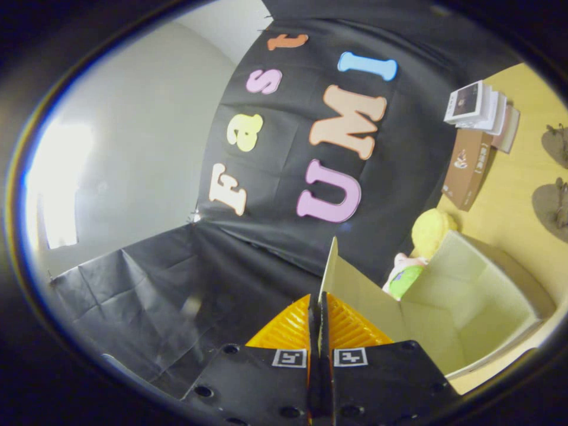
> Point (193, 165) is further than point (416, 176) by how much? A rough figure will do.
19 inches
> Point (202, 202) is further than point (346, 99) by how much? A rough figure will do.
21 inches
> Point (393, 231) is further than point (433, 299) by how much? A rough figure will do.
23 inches
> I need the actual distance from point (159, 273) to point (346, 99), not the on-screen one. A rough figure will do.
51 inches
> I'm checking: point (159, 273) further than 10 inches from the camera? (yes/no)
yes
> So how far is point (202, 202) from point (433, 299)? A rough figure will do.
53 inches
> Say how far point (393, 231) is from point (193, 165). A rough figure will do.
51 inches
